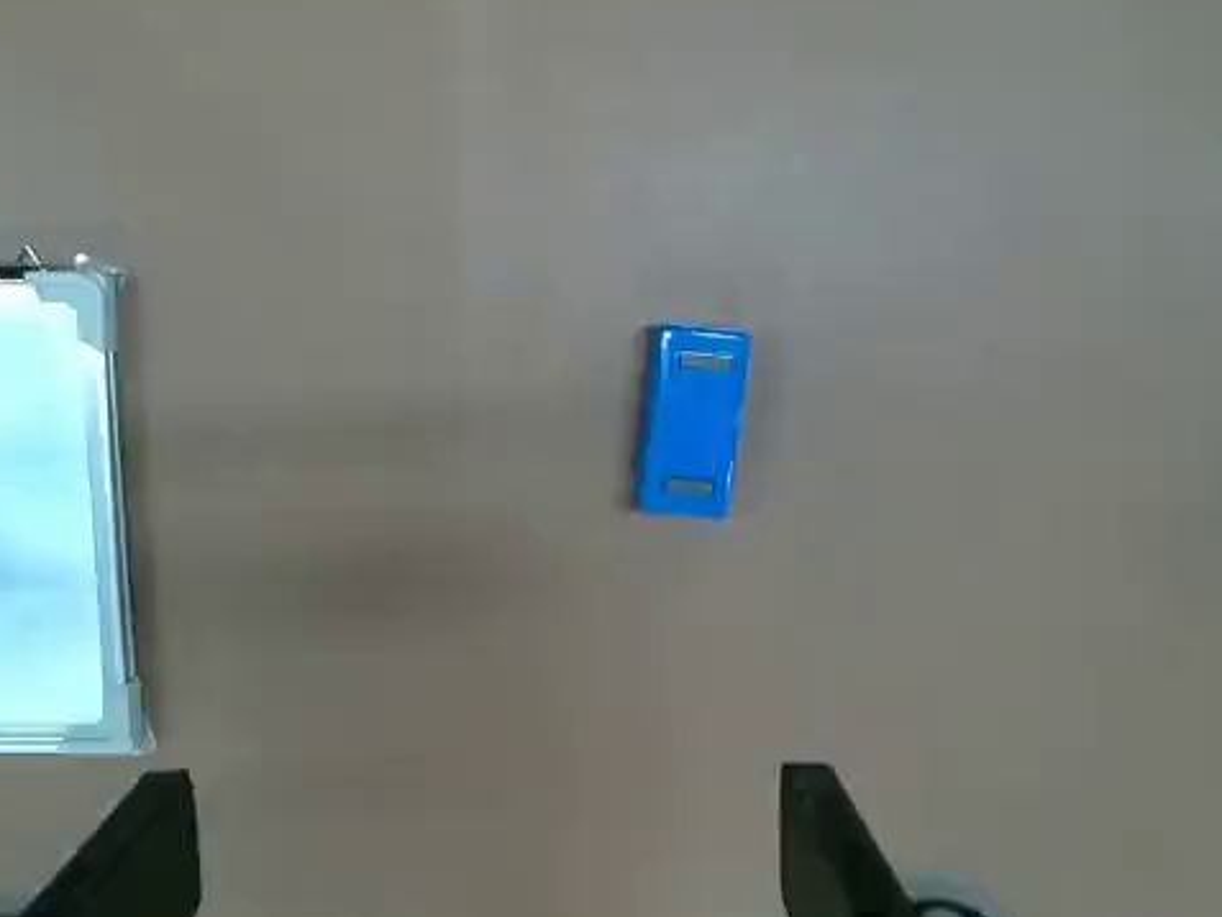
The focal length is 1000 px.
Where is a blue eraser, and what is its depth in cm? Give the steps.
Location: (692, 362)
Opposite edges: (684, 513), (700, 329)
Apparent size = √((700 − 684)² + (513 − 329)²) = 185 px
Physical size ≈ 10.5 cm
Depth = focal length × physical size ÷ apparent size = 1000 × 10.5 ÷ 185 = 56.8 cm
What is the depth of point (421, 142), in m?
0.57
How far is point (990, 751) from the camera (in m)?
0.62
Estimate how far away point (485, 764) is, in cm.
62.6
